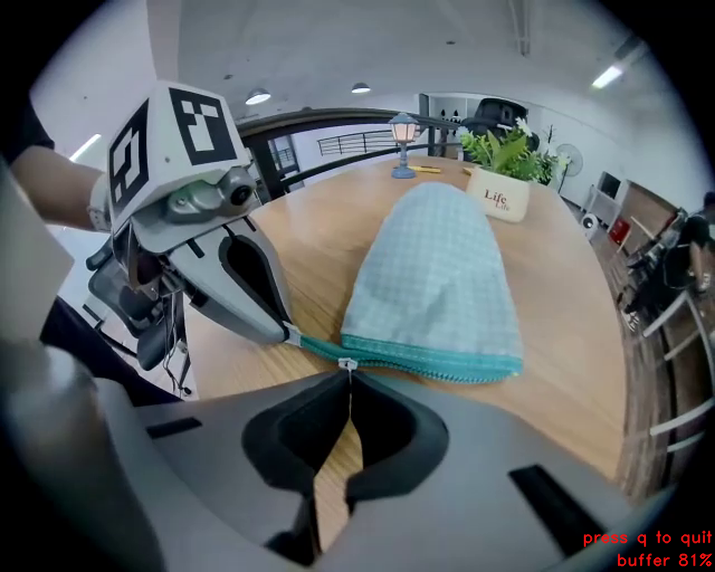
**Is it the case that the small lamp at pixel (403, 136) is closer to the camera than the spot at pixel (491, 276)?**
No.

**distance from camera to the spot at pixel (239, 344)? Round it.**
0.15 meters.

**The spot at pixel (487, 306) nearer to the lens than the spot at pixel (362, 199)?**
Yes.

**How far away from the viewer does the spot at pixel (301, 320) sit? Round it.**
0.16 meters.

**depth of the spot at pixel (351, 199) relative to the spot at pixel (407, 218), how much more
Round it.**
0.21 meters.

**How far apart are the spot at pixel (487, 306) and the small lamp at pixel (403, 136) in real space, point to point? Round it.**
0.49 meters.

